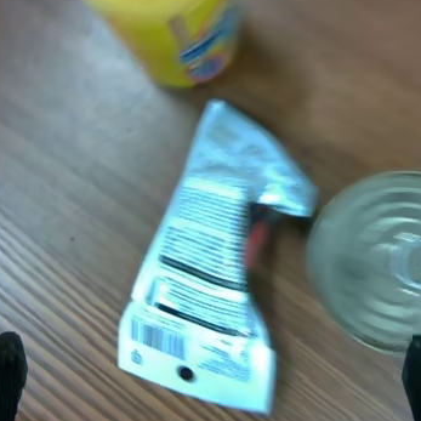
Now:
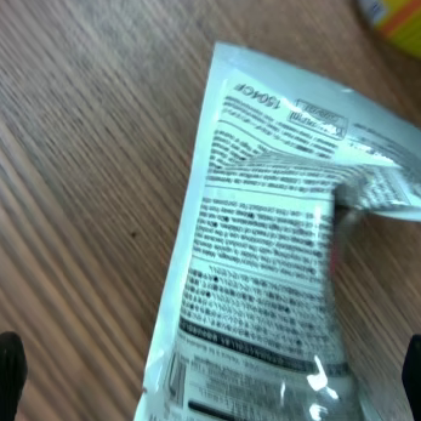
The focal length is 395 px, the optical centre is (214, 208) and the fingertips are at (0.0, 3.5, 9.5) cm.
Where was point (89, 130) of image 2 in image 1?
[33, 191]
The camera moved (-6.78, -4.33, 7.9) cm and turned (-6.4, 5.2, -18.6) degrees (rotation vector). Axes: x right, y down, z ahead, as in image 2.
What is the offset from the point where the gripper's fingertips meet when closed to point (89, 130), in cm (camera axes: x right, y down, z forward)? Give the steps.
In image 1: (33, 191)
Lens distortion: small
Without the rotation = (33, 191) rotated by (6.4, -5.2, 18.6) degrees = (8, 78)
Parallax in x = 8 - 89 = -81 px
Pixels from centre = 8 - 214 = -206 px
Depth = (focal length * move right - pixels from centre * move ahead) / parallax = (395 * (-6.78) - (-206) * 7.9) / (-81) = (-2678.1 - (-1627.4)) / (-81) = -1050.7 / (-81) = 13.0 cm
Right of the camera = (x - centre x) * depth / focal length = (89 - 214) * 13.0 / 395 = -4.1 cm
Down from the camera = (y - centre y) * depth / focal length = (130 - 208) * 13.0 / 395 = -2.6 cm
Offset = (right, down, depth) - fingertips = (-4.1, -2.6, 13.0) - (0.0, 3.5, 9.5) = (-4.1, -6.1, 3.5) cm
Would the fingertips close on that exact spot? no
